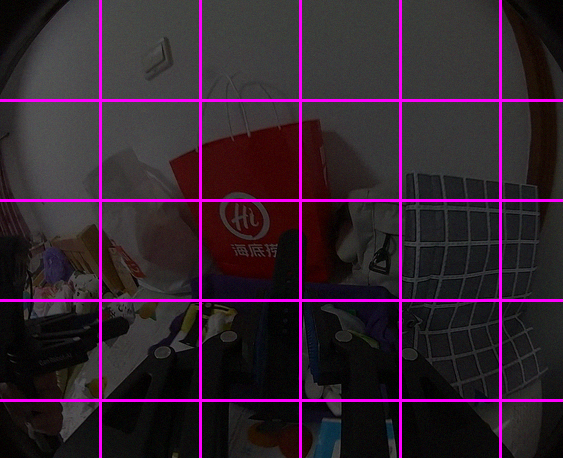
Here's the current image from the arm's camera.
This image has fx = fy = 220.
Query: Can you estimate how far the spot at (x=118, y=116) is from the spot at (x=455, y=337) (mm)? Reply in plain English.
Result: 877 mm
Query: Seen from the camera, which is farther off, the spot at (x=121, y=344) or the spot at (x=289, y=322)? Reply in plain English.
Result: The spot at (x=121, y=344) is further.
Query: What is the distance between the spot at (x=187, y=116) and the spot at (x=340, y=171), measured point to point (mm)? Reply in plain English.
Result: 336 mm
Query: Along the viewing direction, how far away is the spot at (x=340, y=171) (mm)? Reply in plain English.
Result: Somewhere near 372 mm.
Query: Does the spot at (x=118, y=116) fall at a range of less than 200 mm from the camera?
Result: No.
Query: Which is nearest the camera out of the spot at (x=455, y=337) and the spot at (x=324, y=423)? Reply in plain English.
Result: The nearer one is the spot at (x=324, y=423).
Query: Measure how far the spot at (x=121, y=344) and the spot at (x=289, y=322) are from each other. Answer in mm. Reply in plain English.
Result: About 470 mm.
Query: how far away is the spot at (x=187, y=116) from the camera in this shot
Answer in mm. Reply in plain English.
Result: 370 mm or so.
